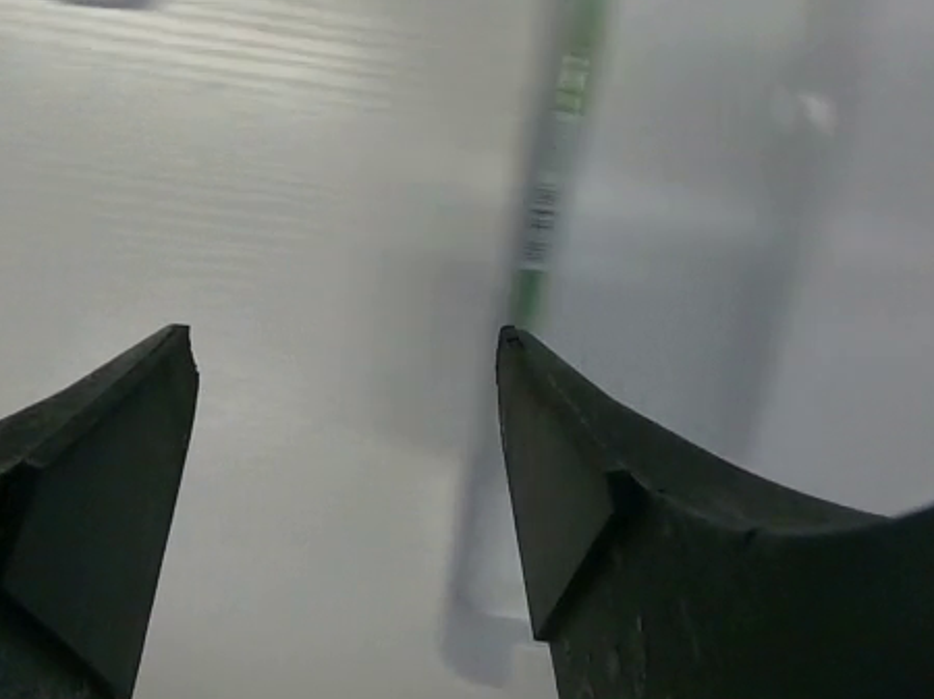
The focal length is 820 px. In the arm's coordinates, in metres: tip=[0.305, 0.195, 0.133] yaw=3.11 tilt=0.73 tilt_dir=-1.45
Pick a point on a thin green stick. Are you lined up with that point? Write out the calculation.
Thin green stick: at (553, 144)
Where the gripper would land, going straight down: (406, 248)
Gap right in the image ≈ 0.045 m
Gap up in the image ≈ 0.033 m
Image right, in the arm's axes = (cos(yaw), sin(yaw)) = (cos(3.11), sin(3.11)) = (-1.000, 0.032)
Image up, in the arm's axes = (-sin(yaw), cos(yaw)) = (-0.032, -1.000)
Move = gap right × image right + gap up × image up = 0.045 × (-1.000, 0.032) + 0.033 × (-0.032, -1.000) = (-0.046, -0.032) m
Goal = tip + move = (0.305, 0.195) + (-0.046, -0.032) = (0.259, 0.163) m
Distance to move = √((-0.046)² + (-0.032)²) = 0.056 m
Lined up (within 0.02 m)? 0.056 ≥ 0.02, so no
